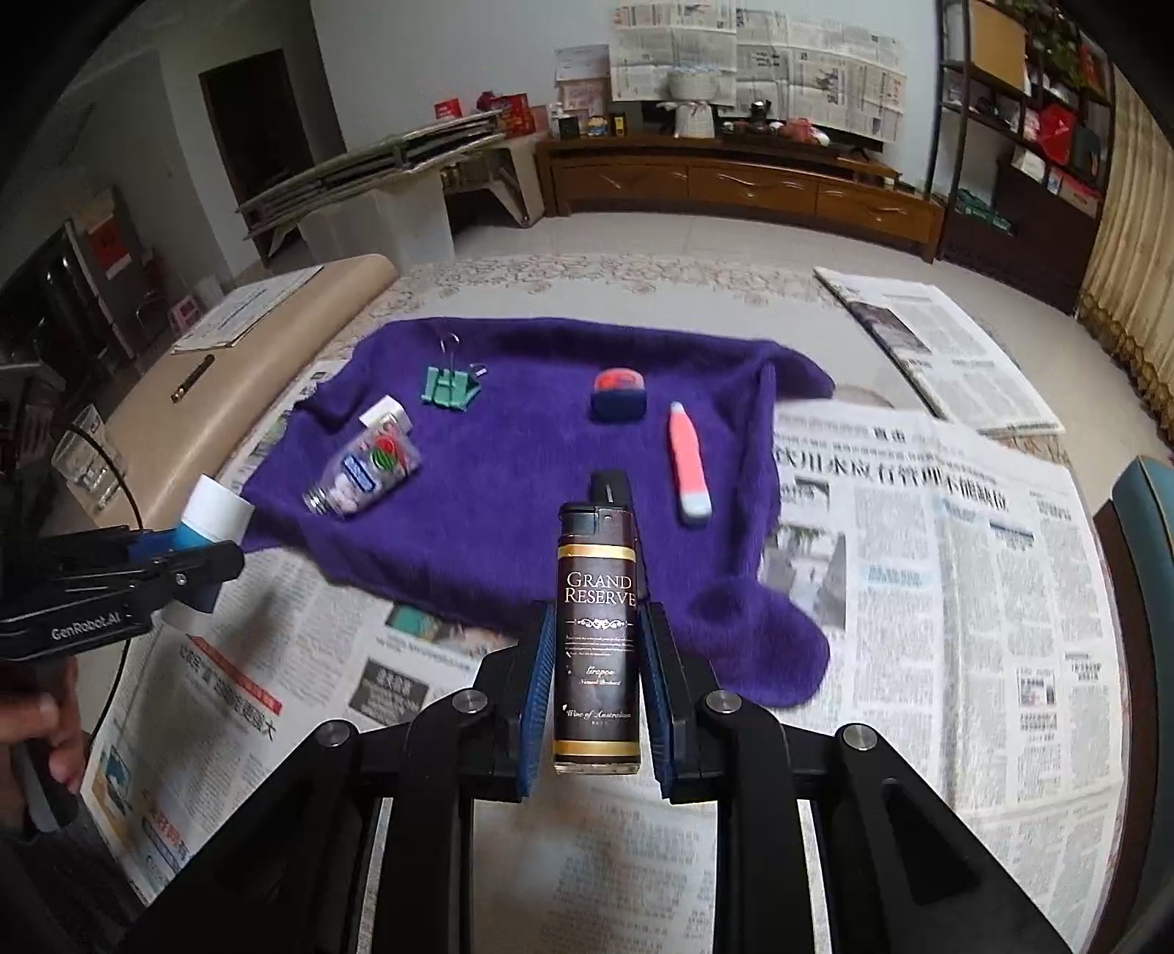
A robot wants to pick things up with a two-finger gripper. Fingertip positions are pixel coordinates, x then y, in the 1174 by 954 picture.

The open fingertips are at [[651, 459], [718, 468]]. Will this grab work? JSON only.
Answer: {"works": true}

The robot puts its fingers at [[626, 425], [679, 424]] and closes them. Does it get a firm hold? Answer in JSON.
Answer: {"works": false, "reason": "finger_hits_object"}

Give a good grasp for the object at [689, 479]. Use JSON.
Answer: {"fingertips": [[654, 463], [717, 459]]}

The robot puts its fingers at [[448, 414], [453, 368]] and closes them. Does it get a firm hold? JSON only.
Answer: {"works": false, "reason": "slips"}

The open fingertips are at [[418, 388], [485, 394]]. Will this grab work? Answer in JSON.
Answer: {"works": true}

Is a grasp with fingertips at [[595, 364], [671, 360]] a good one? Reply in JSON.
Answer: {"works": false, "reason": "misses"}

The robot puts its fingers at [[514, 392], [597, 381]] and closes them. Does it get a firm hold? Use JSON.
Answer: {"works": false, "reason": "misses"}

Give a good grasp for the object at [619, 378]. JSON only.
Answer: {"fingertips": [[576, 403], [660, 398]]}

